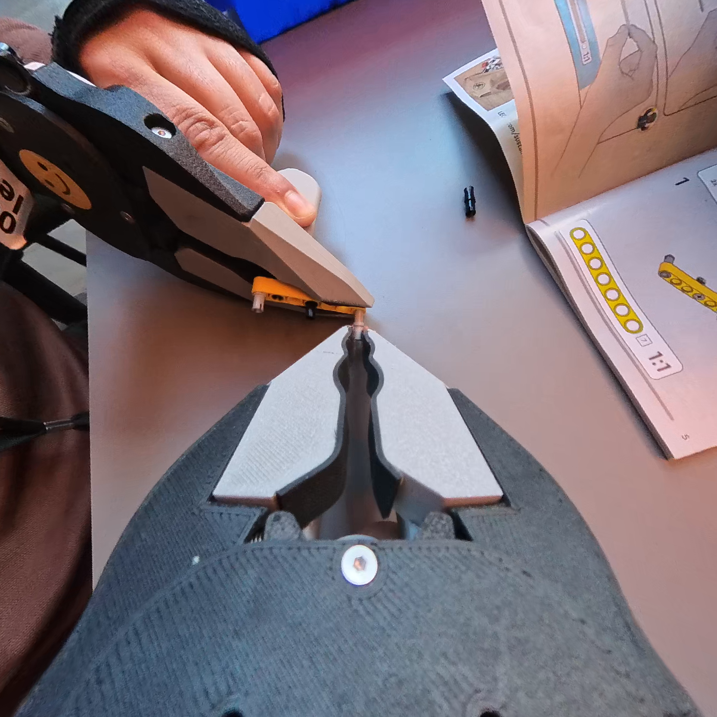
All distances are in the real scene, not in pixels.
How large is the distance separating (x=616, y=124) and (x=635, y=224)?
4.4cm

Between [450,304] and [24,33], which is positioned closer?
[450,304]

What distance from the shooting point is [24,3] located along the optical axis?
1.975 m

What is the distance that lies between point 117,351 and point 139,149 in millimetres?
135

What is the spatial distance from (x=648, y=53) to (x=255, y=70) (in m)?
0.170

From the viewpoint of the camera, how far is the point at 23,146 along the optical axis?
11.5cm

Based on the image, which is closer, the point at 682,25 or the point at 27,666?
the point at 682,25

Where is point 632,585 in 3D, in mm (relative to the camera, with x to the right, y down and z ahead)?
(103, 85, 113)

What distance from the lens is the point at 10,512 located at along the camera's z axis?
0.626ft

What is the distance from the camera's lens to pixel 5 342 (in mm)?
221

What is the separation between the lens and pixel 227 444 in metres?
0.076

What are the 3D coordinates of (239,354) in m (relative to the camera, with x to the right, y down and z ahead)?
(-0.068, -0.002, 0.172)

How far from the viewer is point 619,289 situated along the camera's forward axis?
137 millimetres

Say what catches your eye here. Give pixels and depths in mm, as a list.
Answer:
- table [407, 194]: 177 mm

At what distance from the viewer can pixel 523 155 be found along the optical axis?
13.6 cm

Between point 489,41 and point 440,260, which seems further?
point 489,41

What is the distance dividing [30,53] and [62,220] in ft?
0.653

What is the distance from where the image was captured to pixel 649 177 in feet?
0.478
